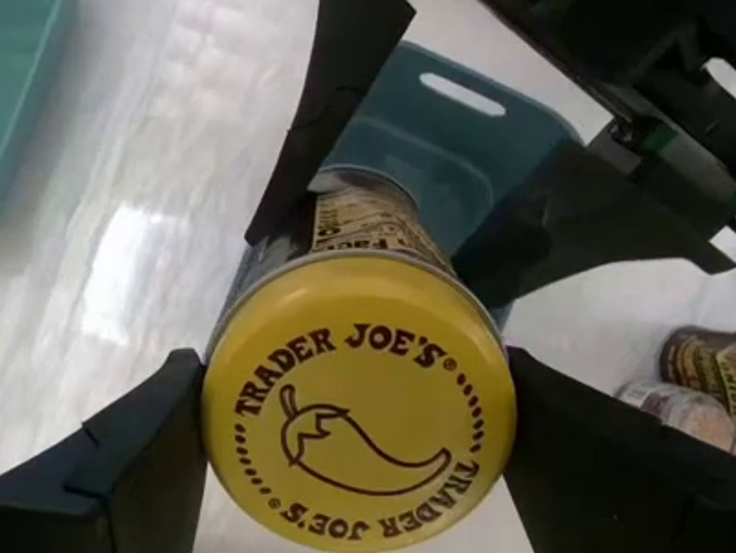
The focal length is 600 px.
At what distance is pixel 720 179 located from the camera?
5.50 inches

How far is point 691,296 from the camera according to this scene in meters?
0.41

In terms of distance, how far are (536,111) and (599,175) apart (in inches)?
6.46

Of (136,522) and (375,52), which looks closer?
(136,522)

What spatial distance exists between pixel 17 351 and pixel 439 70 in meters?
0.27

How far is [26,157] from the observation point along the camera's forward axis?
0.32 m

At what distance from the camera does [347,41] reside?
0.13 m

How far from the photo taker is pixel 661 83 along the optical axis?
143 millimetres

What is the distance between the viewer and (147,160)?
332 millimetres

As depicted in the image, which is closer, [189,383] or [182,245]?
[189,383]

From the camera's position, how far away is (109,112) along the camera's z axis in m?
0.33

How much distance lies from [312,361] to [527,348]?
1.056ft

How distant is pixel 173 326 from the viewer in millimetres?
335

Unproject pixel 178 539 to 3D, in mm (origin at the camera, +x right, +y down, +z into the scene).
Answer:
(-26, 36, 80)

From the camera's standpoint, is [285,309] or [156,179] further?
[156,179]

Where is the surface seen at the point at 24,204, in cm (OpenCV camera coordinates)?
(-19.5, -4.1, 31.5)

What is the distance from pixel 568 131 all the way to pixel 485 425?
0.802 ft

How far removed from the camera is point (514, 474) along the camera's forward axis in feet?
0.31

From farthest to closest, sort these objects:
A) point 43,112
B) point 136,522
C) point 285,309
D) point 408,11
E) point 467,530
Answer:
point 467,530, point 43,112, point 408,11, point 285,309, point 136,522

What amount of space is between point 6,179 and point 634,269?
0.38 meters

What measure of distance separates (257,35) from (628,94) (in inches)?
10.16

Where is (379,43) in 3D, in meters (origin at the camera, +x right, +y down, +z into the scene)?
(0.002, -0.049, 0.127)

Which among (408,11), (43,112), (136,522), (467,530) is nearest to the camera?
(136,522)
